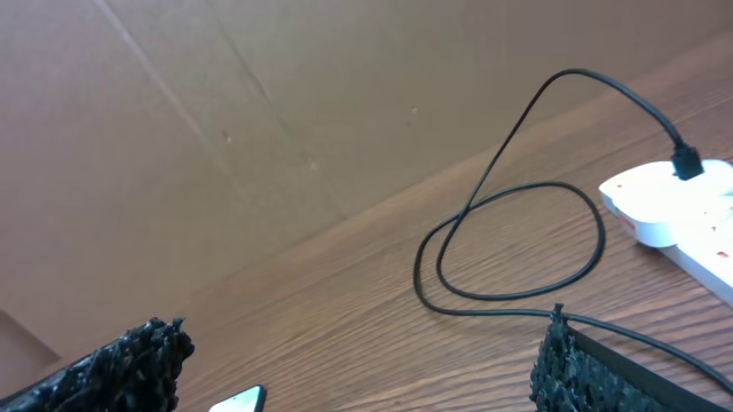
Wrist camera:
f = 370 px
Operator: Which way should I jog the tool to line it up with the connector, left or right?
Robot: right
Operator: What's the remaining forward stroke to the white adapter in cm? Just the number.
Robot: 15.2
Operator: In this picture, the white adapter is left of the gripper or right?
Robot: right
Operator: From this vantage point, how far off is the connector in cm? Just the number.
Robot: 24.5
